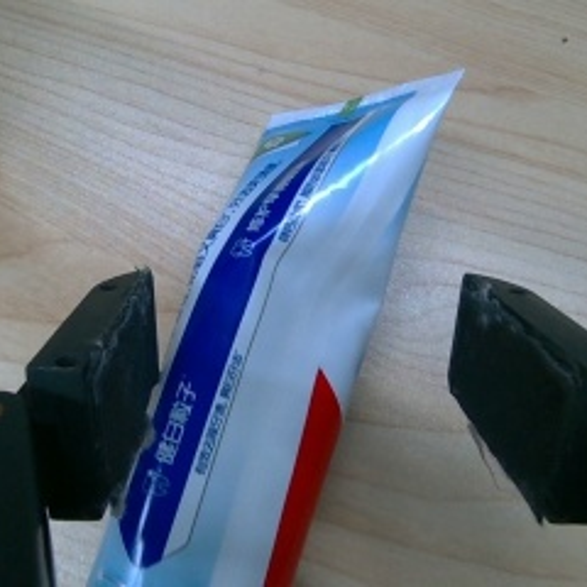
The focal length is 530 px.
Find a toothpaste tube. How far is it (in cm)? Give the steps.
Position in the image: (292, 267)
Edges: (186, 297), (360, 356)
Apparent size = √((360 − 186)² + (356 − 297)²) = 184 px
Physical size ≈ 4.2 cm
Depth = focal length × physical size ÷ apparent size = 530 × 4.2 ÷ 184 = 12.1 cm
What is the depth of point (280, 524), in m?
0.105
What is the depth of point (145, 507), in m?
0.096
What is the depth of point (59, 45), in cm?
16.6
